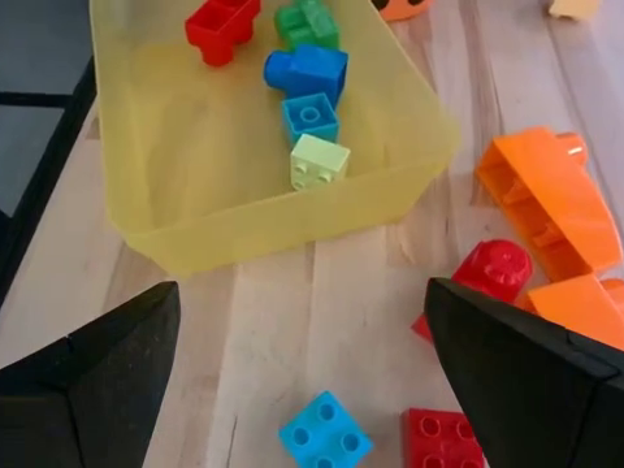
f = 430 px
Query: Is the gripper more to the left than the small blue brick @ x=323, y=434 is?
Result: yes
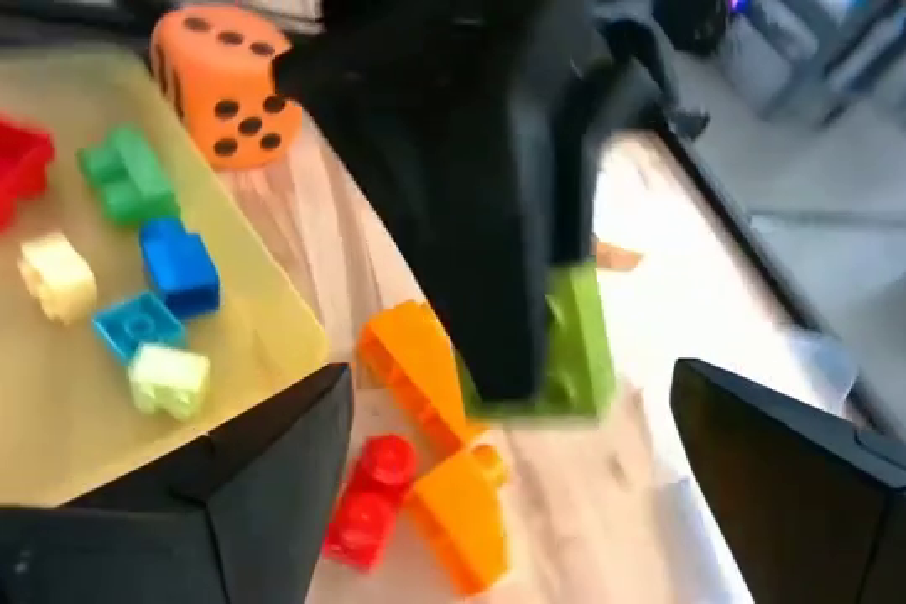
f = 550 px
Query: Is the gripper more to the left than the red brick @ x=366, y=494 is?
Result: no
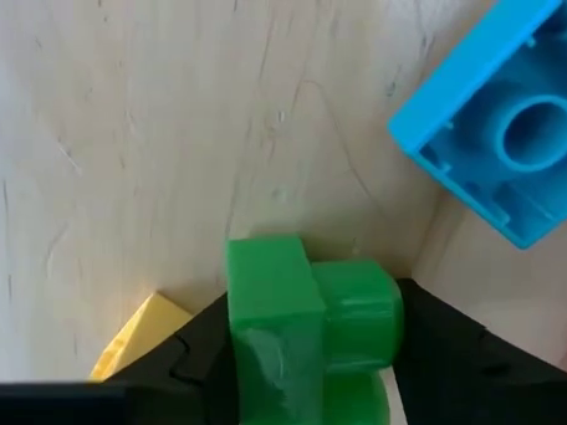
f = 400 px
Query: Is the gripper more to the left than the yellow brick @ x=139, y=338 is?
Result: no
